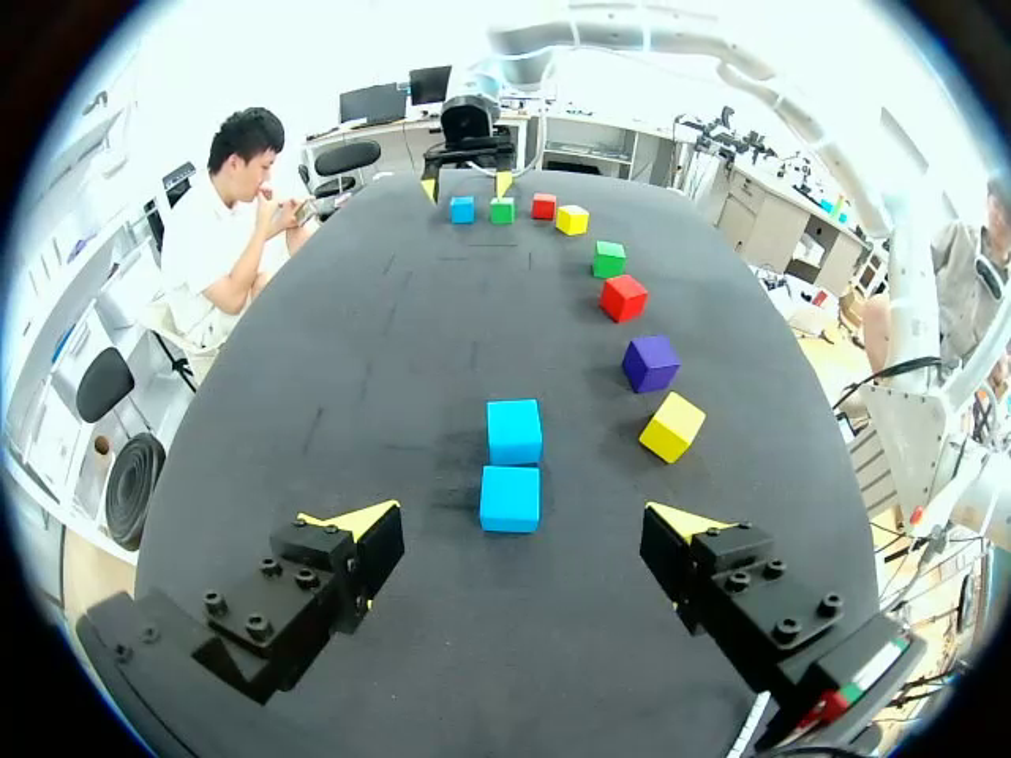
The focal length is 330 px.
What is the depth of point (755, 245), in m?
1.451
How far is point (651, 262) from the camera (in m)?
0.377
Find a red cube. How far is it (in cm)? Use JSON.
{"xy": [623, 299], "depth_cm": 28.0}
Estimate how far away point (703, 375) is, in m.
0.266
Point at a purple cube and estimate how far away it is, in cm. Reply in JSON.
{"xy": [651, 363], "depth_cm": 22.9}
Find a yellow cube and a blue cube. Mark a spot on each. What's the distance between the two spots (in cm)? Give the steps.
Yellow cube: pixel (668, 435), depth ≈ 19.8 cm
Blue cube: pixel (511, 490), depth ≈ 17.1 cm
Difference in the image plane ≈ 10.3 cm
Depth difference = 19.8 - 17.1 = 2.7 cm
Straight-line distance = sqrt(difference in the image plane^2 + depth difference^2) = sqrt(10.3^2 + 2.7^2) = 10.6 cm
